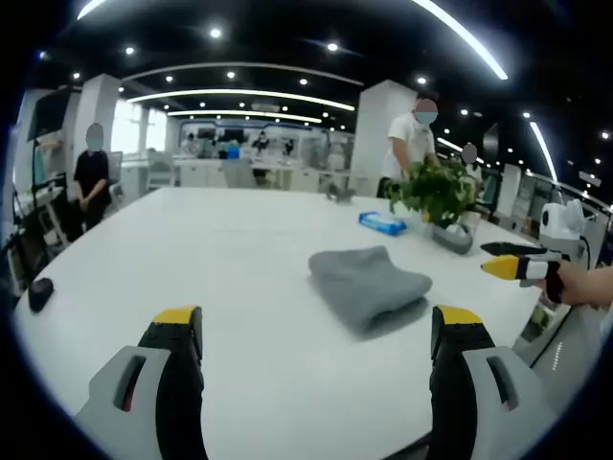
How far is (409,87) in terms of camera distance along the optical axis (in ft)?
10.73

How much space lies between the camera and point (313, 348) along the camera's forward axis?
22.3cm

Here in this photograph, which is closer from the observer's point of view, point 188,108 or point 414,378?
point 414,378

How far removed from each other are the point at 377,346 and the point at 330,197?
2.989 ft

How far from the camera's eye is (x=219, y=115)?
16.612ft

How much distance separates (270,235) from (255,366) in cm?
39.2

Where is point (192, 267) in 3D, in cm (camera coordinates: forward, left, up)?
(33.9, 23.8, -8.6)

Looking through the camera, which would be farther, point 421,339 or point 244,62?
point 244,62

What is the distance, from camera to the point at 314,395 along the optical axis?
0.16 metres

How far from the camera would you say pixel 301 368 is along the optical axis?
0.19 meters

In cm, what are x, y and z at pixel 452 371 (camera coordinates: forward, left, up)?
(5.0, -5.5, -5.8)

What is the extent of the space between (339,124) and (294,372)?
6081 millimetres

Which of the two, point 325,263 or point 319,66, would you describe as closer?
point 325,263

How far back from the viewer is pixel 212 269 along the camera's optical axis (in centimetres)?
34.9

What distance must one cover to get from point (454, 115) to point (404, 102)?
1849 millimetres

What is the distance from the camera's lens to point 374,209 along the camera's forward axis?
102.4 centimetres

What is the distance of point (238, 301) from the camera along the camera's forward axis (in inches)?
11.22

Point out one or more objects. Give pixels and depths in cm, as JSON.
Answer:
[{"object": "white table", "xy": [239, 278], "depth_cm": 34.1}]
